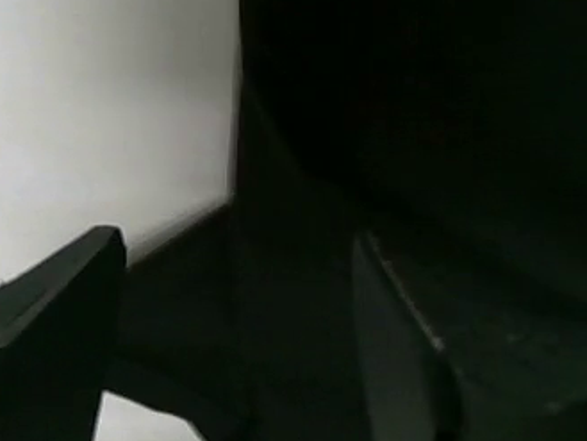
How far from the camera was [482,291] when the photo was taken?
0.815ft

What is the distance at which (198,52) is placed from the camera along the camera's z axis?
0.624ft

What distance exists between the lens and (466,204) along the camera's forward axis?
8.76 inches

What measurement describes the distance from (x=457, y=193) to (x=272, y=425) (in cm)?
17.1

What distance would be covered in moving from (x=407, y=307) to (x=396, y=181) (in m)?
0.122

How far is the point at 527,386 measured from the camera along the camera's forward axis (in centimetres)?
6.9

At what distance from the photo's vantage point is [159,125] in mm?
212

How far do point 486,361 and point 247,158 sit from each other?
0.479 feet

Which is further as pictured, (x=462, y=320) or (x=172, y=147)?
(x=172, y=147)

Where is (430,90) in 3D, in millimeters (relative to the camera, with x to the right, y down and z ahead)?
(38, -36, 195)

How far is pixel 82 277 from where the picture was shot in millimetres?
120

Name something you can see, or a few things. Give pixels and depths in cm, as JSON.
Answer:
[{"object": "black fabric", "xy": [505, 52], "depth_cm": 18.4}]

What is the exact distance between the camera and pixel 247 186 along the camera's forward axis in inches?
8.90

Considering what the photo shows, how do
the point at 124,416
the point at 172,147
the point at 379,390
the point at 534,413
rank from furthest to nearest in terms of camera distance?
the point at 124,416
the point at 172,147
the point at 379,390
the point at 534,413

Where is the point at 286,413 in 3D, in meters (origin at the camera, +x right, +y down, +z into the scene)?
(-0.004, 0.088, 0.330)

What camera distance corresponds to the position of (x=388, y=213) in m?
0.229

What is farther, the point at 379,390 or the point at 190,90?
the point at 190,90

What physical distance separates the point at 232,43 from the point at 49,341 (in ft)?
0.360
